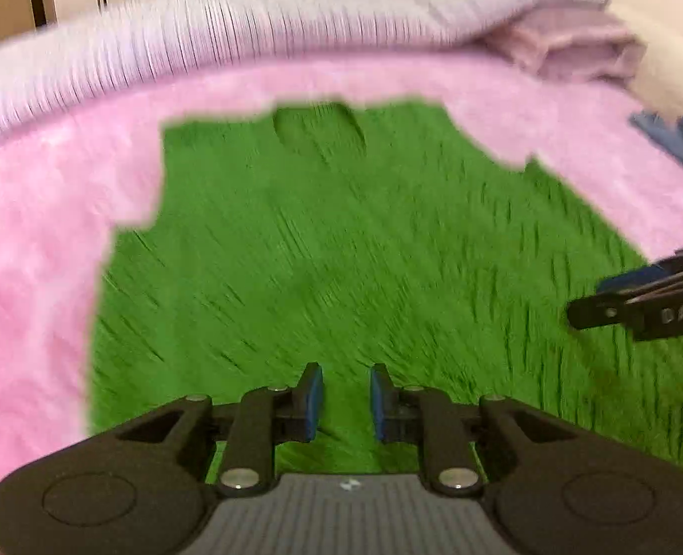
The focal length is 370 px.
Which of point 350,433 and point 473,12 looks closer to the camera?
point 350,433

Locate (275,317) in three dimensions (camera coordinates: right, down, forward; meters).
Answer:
(-0.037, 0.022, 0.203)

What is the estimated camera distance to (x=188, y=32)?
471 mm

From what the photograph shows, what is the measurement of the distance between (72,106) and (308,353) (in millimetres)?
602

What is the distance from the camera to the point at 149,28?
1.486 feet

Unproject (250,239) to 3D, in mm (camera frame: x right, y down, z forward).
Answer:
(-62, -26, 248)

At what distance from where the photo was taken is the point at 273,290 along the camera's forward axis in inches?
8.51

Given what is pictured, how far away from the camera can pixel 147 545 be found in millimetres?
39

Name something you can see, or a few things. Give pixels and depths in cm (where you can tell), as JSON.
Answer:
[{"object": "pink fleece blanket", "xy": [23, 273]}, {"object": "pale lilac ribbed cover", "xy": [256, 29], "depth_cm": 50.5}, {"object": "folded pinkish cloth", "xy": [580, 48], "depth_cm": 64.6}]

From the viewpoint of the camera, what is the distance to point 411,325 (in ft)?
0.664

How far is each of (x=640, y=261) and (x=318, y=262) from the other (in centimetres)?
26.4

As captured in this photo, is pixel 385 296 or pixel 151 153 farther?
pixel 151 153

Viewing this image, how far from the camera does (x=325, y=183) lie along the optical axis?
30.1 cm

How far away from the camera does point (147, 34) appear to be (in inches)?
17.78

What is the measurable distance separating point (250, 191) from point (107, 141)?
26.8 cm

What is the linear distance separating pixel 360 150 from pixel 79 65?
511mm

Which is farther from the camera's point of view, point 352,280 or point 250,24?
point 250,24

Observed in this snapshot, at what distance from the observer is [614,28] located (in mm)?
606
